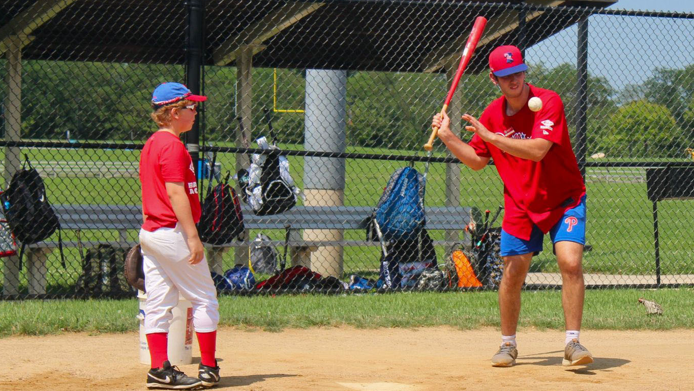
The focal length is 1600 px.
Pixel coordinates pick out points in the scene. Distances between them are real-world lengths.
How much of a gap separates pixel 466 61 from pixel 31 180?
5845mm

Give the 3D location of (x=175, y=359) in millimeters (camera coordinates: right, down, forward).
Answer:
(-985, 939, 9173)

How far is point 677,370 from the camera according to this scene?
8961 mm

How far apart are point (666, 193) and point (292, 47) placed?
5275 millimetres

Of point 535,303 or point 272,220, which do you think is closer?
point 535,303

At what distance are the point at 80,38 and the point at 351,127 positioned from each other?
89.7 feet

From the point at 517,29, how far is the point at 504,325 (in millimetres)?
9198

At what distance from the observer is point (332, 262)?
18.4 meters

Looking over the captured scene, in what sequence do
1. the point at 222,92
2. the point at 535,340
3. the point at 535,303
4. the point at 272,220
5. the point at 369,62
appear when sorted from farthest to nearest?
the point at 222,92 → the point at 369,62 → the point at 272,220 → the point at 535,303 → the point at 535,340

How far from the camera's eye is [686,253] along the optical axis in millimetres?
24169

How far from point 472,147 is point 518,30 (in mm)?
7118

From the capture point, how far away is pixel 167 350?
8736mm

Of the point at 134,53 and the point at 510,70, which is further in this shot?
the point at 134,53

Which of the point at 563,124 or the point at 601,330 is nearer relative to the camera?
the point at 563,124

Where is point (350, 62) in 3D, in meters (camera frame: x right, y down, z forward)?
(0.04, -1.70, 20.44)

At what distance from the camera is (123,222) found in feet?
52.1

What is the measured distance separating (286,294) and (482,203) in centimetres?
2877

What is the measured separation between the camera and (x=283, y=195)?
16.4 meters

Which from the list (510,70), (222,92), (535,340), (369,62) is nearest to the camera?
(510,70)

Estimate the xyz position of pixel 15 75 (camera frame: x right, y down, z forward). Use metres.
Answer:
(-3.28, -1.19, 15.79)

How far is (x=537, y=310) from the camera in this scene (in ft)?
43.4

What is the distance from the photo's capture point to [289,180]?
652 inches

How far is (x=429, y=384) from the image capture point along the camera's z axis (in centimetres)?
821
